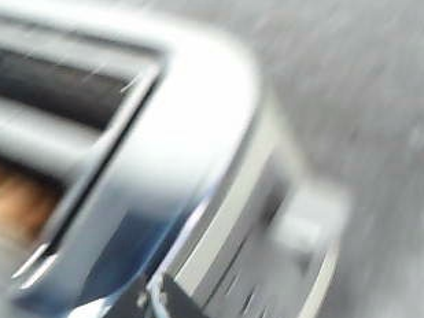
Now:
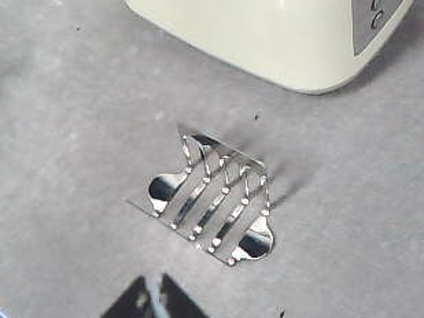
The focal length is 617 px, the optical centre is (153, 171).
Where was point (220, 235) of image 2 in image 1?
out of view
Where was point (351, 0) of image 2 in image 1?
out of view
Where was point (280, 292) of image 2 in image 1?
out of view
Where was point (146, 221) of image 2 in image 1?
out of view
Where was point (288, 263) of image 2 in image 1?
out of view
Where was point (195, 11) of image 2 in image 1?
out of view
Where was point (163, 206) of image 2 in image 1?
out of view
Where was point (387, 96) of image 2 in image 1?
out of view
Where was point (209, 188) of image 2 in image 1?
out of view
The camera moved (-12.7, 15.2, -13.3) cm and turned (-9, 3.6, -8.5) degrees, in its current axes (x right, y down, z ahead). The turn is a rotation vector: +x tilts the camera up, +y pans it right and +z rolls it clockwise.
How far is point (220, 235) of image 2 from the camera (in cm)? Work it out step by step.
In image 1: out of view, so can't triangulate
Depth by eye ≈ 47.7 cm
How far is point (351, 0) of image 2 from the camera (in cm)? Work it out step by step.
In image 1: out of view, so can't triangulate
Depth by eye ≈ 40.2 cm
